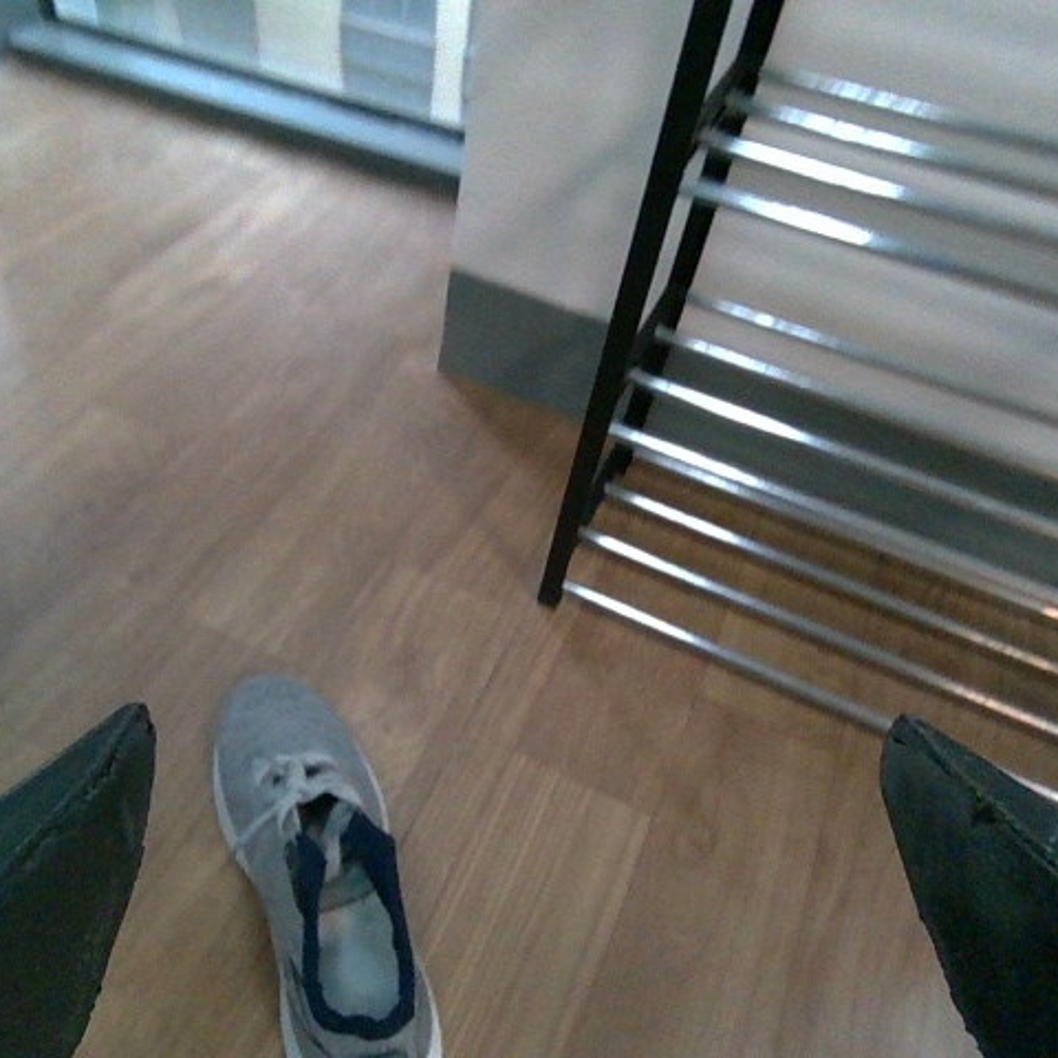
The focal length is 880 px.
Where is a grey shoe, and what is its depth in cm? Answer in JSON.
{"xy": [303, 816], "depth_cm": 49.9}
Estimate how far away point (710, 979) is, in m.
0.520
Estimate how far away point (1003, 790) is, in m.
0.082
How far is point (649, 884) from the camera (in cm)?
55.1
